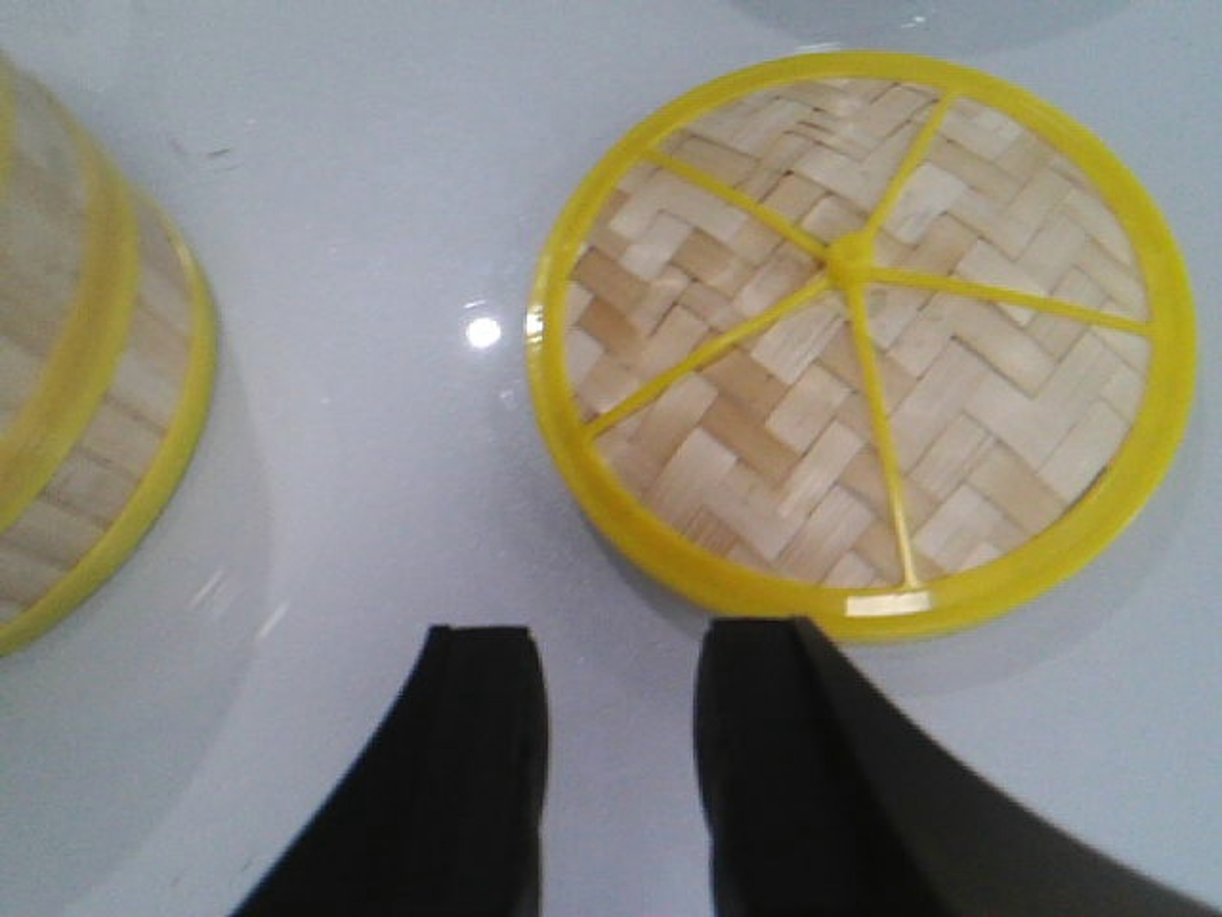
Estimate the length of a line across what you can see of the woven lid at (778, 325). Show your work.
Actual size ≈ 21.6 cm
Endpoints: (540, 275), (1186, 411)
Apparent size = √((1186 - 540)² + (411 - 275)²) = 660 px
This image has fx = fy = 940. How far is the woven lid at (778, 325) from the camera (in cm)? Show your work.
Depth = focal length · actual size / apparent size = 940 · 21.6 / 660 = 30.8 cm
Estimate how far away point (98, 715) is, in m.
0.324
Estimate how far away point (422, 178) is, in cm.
39.3
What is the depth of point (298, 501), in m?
0.344
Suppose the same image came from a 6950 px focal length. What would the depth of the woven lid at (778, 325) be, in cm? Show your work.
Depth = focal length · actual size / apparent size = 6950 · 21.6 / 660 = 227.5 cm
